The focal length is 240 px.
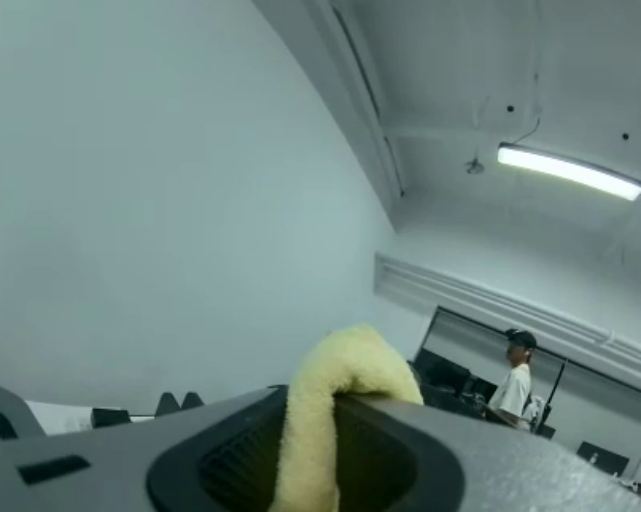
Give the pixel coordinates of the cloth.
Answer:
(310, 466)

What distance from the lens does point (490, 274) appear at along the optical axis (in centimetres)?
261.9

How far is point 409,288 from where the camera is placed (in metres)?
3.232

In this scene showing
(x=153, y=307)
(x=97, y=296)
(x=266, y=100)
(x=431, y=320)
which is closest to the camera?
(x=97, y=296)

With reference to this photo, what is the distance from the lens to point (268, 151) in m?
1.382

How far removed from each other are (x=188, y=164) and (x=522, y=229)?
355.7cm

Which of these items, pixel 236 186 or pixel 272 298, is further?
pixel 272 298

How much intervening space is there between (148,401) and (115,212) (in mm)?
1114

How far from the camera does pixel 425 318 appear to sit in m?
3.008

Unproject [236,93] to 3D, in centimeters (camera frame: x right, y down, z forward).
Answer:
(-44.0, -88.1, 110.6)

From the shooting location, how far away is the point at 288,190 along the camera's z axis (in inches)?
63.24

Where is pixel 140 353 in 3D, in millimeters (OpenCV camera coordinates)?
(-963, 518, 1025)

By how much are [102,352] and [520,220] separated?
416.8cm

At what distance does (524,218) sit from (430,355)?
2.147 metres

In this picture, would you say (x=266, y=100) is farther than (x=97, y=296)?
Yes

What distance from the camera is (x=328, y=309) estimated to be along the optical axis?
8.089 ft

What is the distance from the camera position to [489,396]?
7.810 ft

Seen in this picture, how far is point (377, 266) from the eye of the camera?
3.248m
